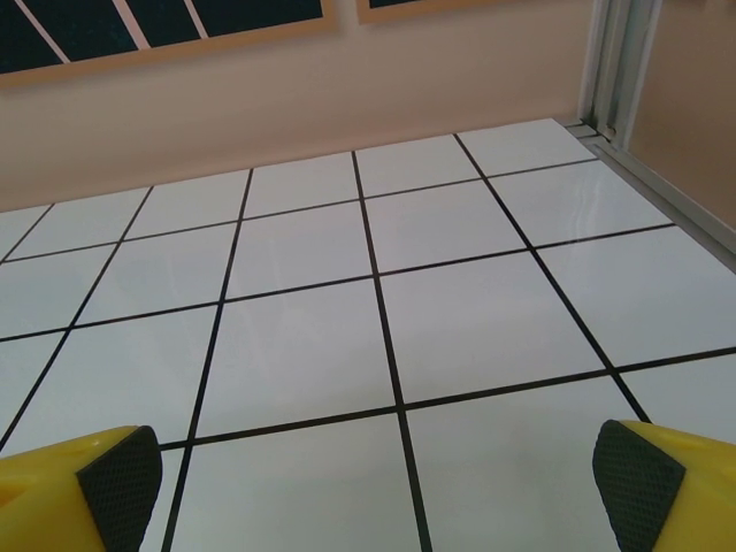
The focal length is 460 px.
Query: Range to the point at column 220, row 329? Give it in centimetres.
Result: 27.0 cm
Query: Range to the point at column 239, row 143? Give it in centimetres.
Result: 46.3 cm
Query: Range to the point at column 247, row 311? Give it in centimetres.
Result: 28.0 cm
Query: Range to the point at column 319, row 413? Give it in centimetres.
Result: 21.5 cm
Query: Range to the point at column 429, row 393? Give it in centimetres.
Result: 21.5 cm
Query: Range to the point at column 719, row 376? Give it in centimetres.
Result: 20.1 cm
